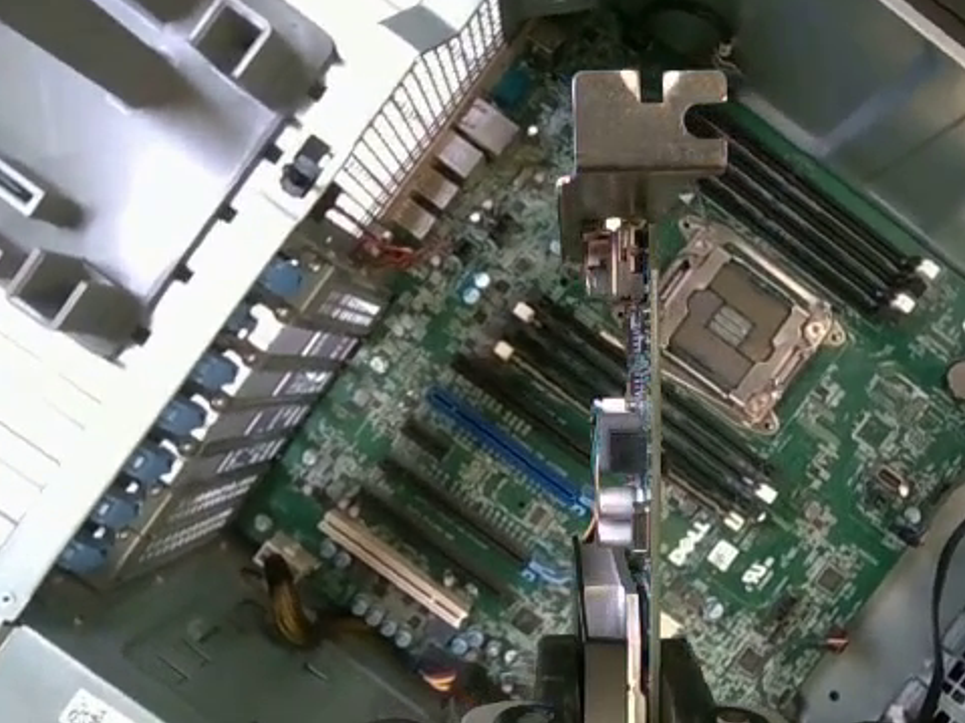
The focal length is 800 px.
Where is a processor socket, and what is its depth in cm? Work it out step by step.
Pixel: (744, 327)
Edges: (687, 384), (774, 263)
Apparent span = √((774 − 687)² + (384 − 263)²) = 149 px
Actual span ≈ 7.4 cm
Distance = focal length × actual span / apparent span = 800 × 7.4 / 149 = 39.7 cm
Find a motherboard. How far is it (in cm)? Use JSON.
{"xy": [843, 373], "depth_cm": 40.0}
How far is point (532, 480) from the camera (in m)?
0.398
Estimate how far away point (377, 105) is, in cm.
24.4
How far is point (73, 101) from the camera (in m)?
0.403
